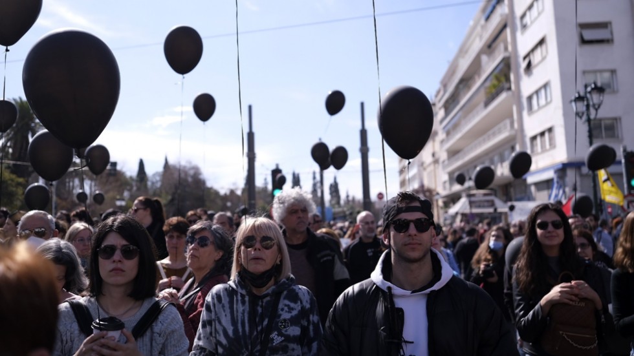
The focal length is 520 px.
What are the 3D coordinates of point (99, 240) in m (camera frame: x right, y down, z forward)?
(-1.11, 0.32, 2.65)

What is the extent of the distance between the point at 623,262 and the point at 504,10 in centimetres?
3234

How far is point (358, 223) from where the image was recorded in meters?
6.55

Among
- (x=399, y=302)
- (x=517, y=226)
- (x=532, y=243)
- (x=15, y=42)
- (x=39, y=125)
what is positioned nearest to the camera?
(x=399, y=302)

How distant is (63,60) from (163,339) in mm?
1810

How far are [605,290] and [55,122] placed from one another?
12.2ft

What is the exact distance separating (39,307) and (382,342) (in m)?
1.63

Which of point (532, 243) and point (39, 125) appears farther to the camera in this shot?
point (39, 125)

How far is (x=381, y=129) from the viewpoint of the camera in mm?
3961

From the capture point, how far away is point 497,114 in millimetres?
35875

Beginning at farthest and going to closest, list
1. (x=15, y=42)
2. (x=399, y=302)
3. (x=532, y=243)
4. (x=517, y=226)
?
(x=517, y=226)
(x=15, y=42)
(x=532, y=243)
(x=399, y=302)

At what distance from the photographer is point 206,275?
12.2 ft

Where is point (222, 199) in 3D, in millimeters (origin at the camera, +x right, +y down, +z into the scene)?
(-10510, 2439, 57594)

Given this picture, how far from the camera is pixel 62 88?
3158mm

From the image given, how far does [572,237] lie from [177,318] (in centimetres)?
267

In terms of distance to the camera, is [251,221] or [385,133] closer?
[251,221]

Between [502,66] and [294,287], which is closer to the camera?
[294,287]

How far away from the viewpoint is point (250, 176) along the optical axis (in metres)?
17.4

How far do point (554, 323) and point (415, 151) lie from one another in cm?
159

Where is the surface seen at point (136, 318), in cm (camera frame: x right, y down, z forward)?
(-86, 67, 247)

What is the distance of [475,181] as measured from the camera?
11.9m

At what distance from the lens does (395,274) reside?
256 centimetres

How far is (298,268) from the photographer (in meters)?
4.39
